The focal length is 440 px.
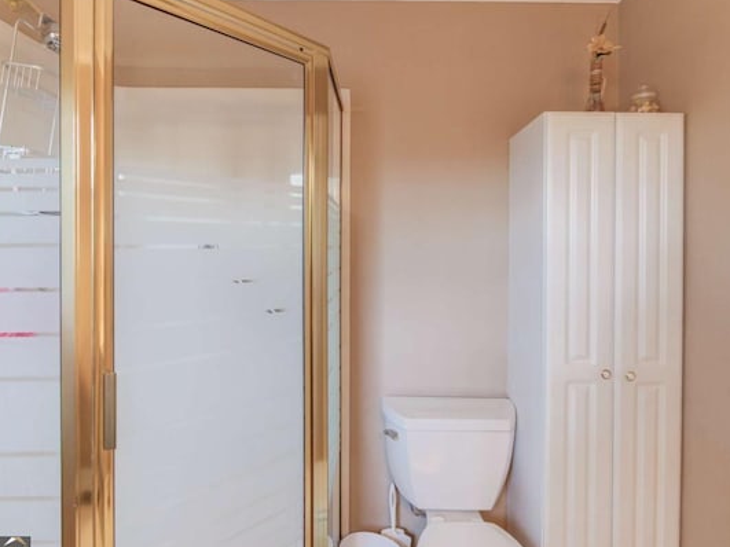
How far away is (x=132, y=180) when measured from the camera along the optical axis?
96 cm

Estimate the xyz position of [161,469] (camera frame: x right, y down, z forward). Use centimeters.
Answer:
(-47, 45, 105)

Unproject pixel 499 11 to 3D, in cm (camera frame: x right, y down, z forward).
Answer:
(54, -104, 173)

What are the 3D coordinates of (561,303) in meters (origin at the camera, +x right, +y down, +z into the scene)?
(0.62, 0.09, 1.36)

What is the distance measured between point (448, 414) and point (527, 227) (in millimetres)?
732

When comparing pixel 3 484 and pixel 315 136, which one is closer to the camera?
pixel 3 484

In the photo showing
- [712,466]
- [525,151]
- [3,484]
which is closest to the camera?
[3,484]

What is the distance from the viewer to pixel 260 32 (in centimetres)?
108

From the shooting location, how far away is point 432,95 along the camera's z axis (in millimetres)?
1760

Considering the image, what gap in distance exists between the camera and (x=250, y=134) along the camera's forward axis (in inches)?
47.8

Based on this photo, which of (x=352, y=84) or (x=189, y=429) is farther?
(x=352, y=84)

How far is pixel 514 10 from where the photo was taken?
67.9 inches

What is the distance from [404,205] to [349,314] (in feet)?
1.61

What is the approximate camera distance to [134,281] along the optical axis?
0.97m

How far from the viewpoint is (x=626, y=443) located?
135 centimetres

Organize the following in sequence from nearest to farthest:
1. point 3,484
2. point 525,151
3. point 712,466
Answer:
1. point 3,484
2. point 712,466
3. point 525,151

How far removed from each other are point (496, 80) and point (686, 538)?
1.72m

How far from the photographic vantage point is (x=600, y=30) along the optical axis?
5.39 feet

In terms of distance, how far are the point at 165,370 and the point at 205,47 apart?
78 cm

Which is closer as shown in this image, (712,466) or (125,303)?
(125,303)

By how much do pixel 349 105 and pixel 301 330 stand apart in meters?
0.99

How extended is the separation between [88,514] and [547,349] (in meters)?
1.24

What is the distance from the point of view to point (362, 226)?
178 centimetres
